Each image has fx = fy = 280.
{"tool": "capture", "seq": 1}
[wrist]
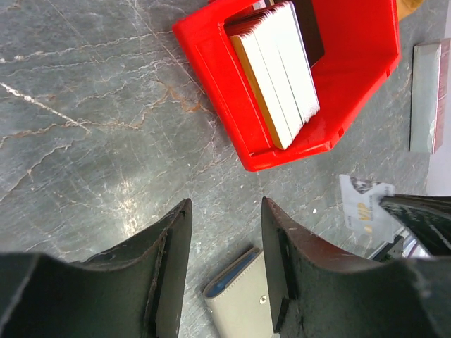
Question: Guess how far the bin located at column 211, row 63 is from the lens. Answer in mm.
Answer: ~175 mm

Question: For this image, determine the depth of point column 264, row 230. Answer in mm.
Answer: ~131 mm

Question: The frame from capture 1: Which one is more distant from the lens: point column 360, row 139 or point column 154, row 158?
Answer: point column 360, row 139

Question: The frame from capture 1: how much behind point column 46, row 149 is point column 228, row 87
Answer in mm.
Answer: ~27 mm

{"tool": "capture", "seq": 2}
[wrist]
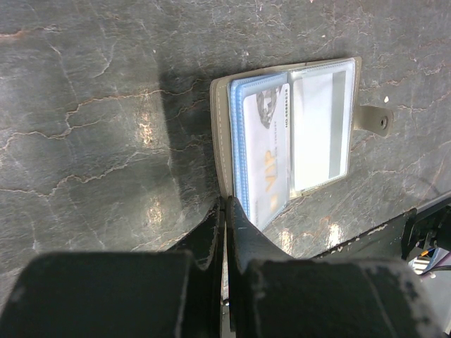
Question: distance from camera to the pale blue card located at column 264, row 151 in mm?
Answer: ~163 mm

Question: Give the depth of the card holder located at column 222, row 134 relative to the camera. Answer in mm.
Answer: ~136 mm

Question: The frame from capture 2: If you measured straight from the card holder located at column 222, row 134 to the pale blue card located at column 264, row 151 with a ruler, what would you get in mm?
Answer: ~37 mm

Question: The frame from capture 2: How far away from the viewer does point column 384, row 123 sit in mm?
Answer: ~224 mm

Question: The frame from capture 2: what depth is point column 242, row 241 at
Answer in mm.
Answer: ~88 mm

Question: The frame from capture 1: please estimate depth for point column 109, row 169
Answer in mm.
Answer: ~181 mm

